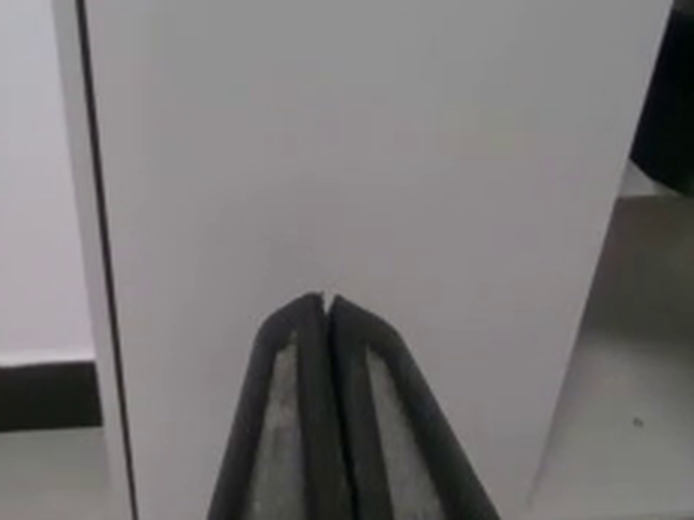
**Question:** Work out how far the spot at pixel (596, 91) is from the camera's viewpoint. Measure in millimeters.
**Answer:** 381 mm

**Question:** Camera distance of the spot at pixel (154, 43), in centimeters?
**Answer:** 32.8 cm

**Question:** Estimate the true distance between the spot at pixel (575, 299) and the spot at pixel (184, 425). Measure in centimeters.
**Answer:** 17.9 cm

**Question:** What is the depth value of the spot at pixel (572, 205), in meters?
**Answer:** 0.408 m

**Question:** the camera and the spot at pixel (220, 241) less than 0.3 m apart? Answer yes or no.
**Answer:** no

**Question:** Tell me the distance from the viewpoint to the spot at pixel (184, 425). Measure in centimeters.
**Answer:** 42.9 cm

